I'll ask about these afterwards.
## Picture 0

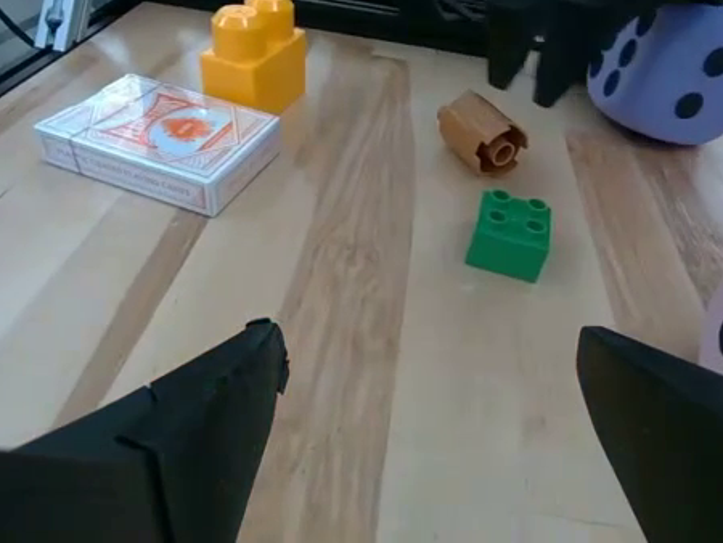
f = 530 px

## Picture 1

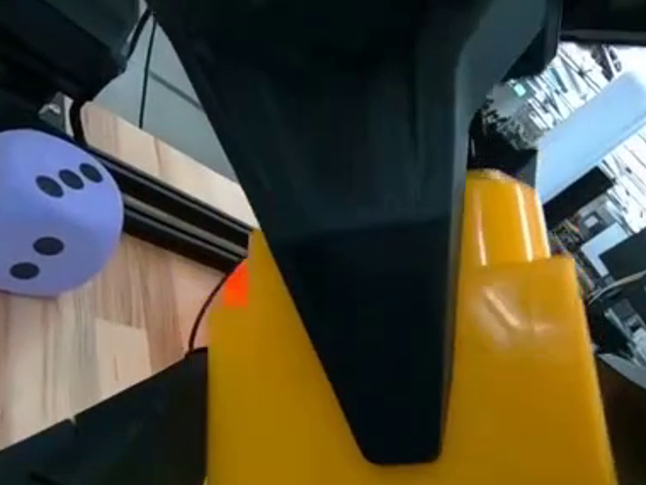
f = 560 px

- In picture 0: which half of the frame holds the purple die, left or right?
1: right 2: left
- 1
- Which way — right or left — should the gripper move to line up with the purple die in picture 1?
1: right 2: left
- 2
